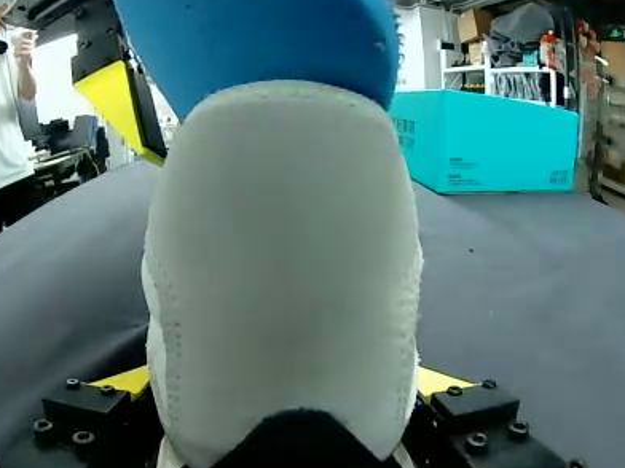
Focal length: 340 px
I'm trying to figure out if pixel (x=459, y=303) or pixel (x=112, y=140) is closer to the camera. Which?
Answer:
Pixel (x=459, y=303)
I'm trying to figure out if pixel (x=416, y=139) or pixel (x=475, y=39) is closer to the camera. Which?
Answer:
Pixel (x=416, y=139)
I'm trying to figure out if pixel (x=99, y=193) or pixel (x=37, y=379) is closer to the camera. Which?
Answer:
Pixel (x=37, y=379)
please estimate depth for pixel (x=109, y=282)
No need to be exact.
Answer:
~22 cm
